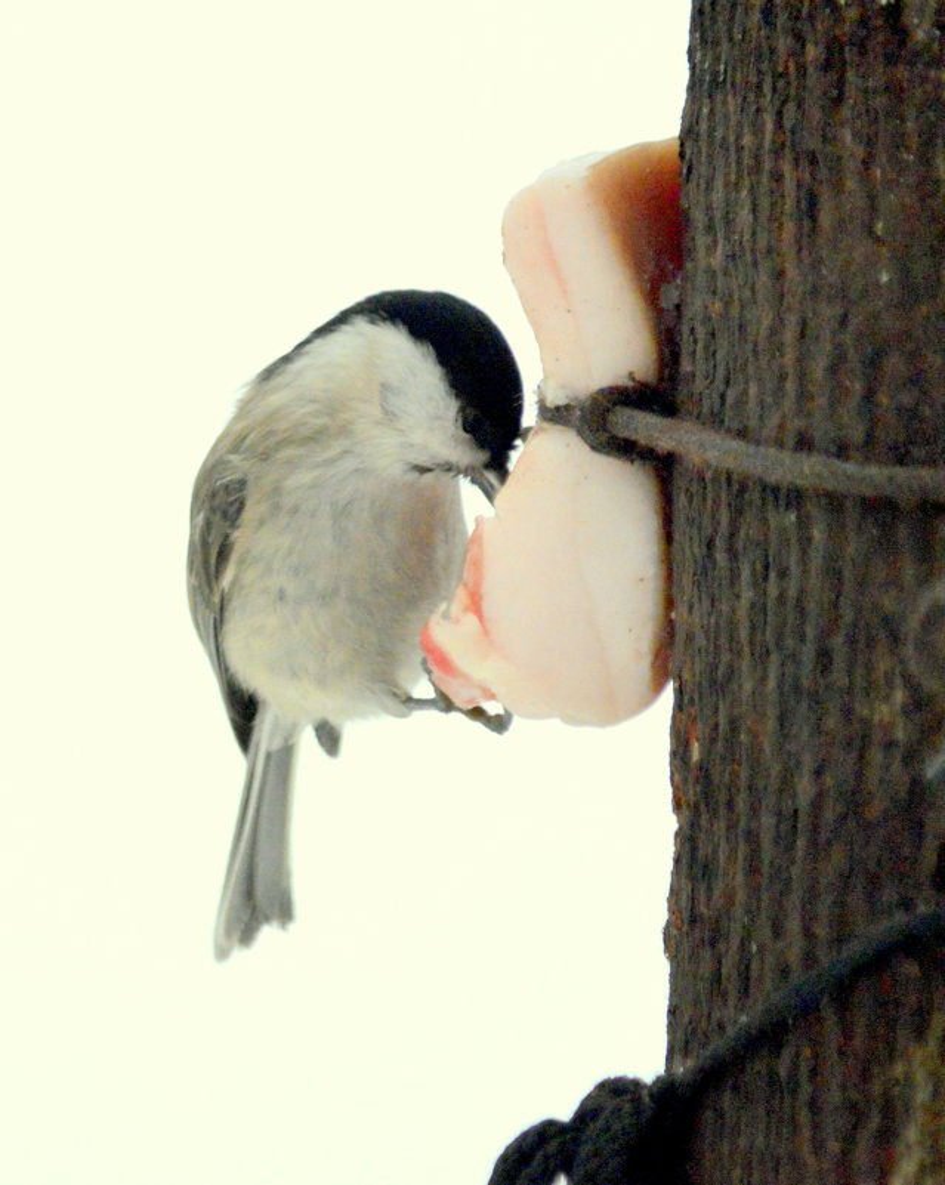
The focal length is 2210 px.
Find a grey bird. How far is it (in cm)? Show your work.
Location: (336, 545)
Endpoints: (218, 953), (419, 296)
Size in the image = sqrt((419 - 218)^2 + (953 - 296)^2) = 687 px
True size ≈ 12.7 cm
Distance = focal length * true size / size in the image = 2210 * 12.7 / 687 = 40.9 cm
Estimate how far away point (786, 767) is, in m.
0.265
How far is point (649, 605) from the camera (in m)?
0.289
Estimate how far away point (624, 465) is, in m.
0.286
